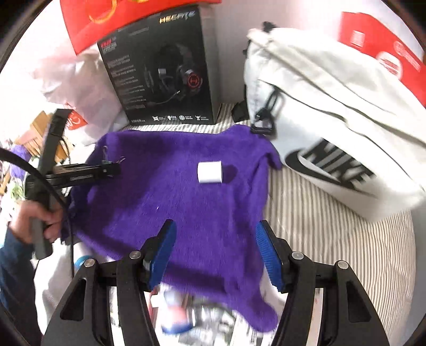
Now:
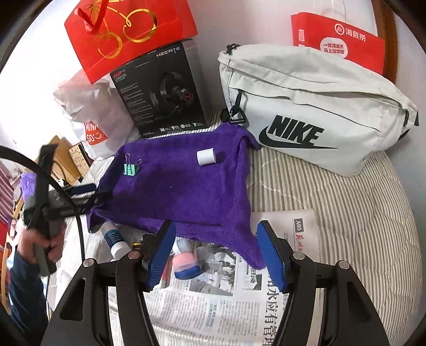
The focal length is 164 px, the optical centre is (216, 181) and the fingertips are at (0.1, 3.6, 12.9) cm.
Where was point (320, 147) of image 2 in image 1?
[360, 190]
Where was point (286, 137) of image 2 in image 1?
[323, 168]
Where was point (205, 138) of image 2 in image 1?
[212, 142]
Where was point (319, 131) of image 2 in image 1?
[367, 173]
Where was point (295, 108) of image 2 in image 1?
[347, 135]
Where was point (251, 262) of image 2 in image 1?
[253, 324]
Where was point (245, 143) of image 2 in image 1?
[267, 162]
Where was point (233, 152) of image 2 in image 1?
[248, 172]
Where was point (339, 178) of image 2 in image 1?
[364, 224]
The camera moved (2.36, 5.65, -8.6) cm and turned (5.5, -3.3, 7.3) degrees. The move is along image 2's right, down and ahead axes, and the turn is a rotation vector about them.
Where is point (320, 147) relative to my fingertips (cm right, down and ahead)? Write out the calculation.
Match in image 1: (360, 190)
Lens distortion: too large to triangulate
Depth by eye ~ 22.2 cm
Right of the camera ~ 16.7 cm
Down from the camera ~ -5.4 cm
Offset = (right, down, depth) - fingertips = (16.7, -5.4, 22.2) - (0.1, 3.6, 12.9) = (16.6, -9.0, 9.3) cm
Would the fingertips close on that exact spot? no
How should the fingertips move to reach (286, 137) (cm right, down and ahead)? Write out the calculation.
Match in image 1: (323, 168)
Lens distortion: too large to triangulate
Depth by eye ~ 25.3 cm
Right of the camera ~ 11.8 cm
Down from the camera ~ -7.3 cm
Offset = (right, down, depth) - fingertips = (11.8, -7.3, 25.3) - (0.1, 3.6, 12.9) = (11.7, -10.9, 12.4) cm
Would the fingertips close on that exact spot? no
